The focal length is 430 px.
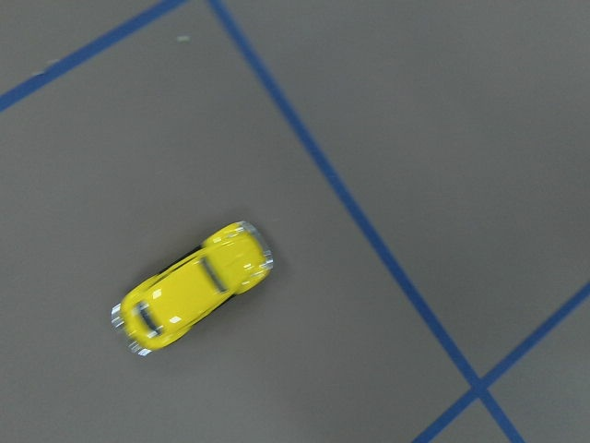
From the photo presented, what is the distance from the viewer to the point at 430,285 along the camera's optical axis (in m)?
0.354

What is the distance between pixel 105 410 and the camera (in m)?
0.310

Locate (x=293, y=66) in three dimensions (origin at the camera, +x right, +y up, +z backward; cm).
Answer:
(-0.1, 12.5, -34.1)

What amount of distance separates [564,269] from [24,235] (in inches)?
17.23

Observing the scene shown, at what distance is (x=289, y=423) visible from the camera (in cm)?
33.1

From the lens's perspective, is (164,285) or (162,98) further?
(162,98)

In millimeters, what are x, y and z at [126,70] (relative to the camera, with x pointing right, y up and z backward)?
(-126, 114, -320)

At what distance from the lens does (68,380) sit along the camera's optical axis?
12.06 inches

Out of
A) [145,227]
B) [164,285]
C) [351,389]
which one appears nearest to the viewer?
[164,285]

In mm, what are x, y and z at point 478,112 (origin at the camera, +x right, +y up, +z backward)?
(158, 95, -367)

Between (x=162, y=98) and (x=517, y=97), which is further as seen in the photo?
(x=517, y=97)

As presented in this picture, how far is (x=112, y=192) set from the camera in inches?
12.43

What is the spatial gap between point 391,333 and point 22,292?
0.279 meters

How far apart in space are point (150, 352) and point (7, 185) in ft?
0.515

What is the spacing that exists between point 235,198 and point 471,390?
25.2 centimetres

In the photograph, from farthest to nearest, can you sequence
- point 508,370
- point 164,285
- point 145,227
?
point 508,370 > point 145,227 > point 164,285

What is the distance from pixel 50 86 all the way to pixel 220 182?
5.53 inches

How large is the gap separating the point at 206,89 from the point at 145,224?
0.370 feet

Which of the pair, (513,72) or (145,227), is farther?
(513,72)

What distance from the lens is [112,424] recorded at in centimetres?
31.0

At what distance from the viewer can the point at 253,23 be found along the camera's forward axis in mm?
337

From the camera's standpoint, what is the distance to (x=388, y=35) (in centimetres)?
35.5

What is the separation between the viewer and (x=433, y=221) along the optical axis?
1.170 ft
